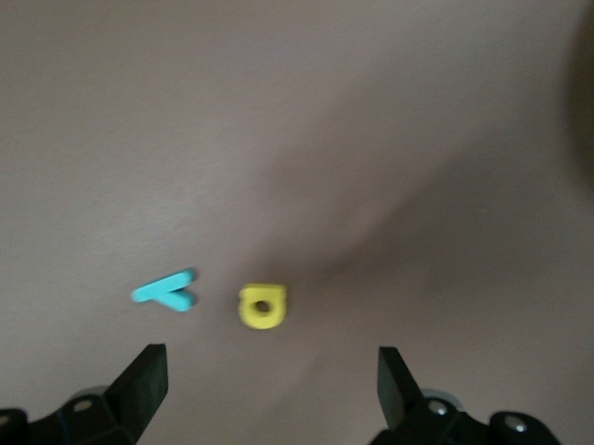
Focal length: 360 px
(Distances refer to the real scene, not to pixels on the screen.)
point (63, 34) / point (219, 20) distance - 9 centimetres
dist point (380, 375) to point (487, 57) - 18 centimetres
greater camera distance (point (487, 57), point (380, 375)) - point (487, 57)
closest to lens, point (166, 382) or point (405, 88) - point (166, 382)
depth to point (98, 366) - 22 centimetres
